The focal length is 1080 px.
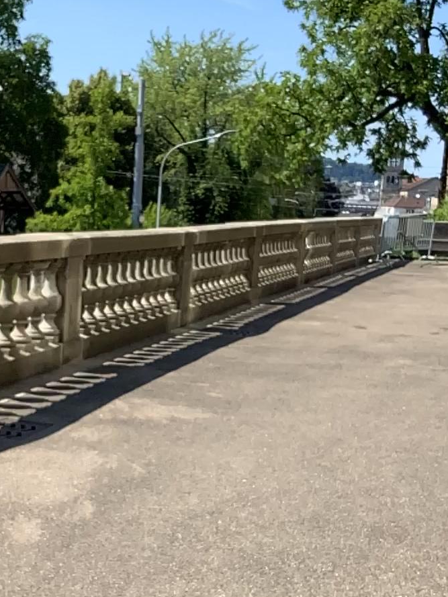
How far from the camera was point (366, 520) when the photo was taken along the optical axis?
486cm

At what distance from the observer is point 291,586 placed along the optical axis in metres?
4.06

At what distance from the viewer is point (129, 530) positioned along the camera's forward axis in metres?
4.60

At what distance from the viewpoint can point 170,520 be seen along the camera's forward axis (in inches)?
188
